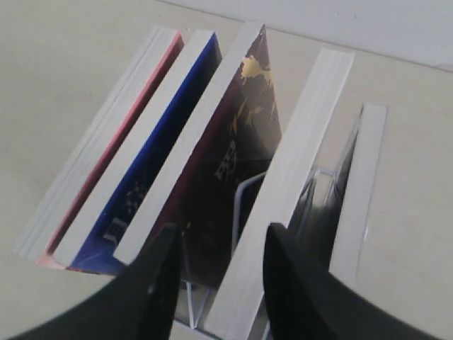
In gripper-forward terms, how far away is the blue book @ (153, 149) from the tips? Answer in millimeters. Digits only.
74
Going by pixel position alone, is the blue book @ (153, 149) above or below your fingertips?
Above
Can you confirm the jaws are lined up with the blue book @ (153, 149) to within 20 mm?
No
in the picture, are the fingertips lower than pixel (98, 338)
No
